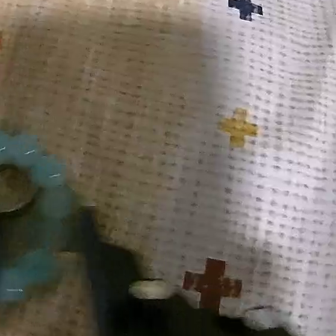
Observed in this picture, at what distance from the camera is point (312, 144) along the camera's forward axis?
0.14 meters

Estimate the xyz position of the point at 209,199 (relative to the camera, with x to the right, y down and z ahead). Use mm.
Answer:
(14, 11, 127)

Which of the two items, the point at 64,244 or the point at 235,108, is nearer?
the point at 64,244

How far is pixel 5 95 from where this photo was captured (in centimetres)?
12.5

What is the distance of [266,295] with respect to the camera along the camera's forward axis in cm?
11.9

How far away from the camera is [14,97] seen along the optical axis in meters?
0.13

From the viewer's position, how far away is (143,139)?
0.13 m

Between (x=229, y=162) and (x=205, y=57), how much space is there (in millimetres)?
43

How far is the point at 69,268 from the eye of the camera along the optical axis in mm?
112

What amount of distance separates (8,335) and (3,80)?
0.09 metres

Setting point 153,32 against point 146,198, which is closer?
point 146,198

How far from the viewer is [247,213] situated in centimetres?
12.7

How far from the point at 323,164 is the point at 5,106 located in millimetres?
124

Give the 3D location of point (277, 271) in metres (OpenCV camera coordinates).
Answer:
(0.040, 0.035, 0.122)

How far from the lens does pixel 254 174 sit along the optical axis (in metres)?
0.13

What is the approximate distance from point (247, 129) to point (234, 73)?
0.02m
